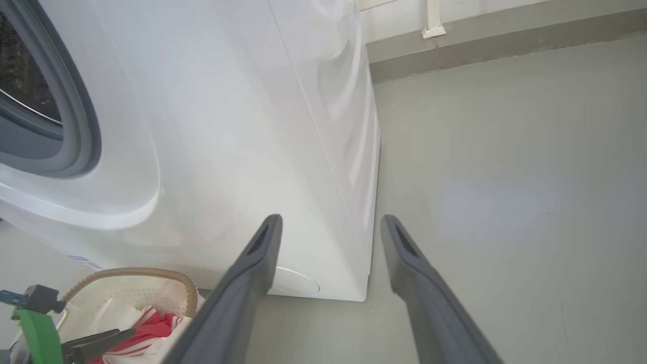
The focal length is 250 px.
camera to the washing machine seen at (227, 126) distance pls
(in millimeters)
around 137 millimeters
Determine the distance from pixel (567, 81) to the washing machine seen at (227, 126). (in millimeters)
around 707 millimeters
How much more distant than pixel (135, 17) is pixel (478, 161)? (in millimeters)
around 338 millimeters
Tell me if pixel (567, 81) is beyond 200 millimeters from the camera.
yep
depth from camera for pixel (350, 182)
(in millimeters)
around 276 millimeters
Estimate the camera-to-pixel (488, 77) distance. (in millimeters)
around 598 millimeters
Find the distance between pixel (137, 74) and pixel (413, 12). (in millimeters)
around 813 millimeters
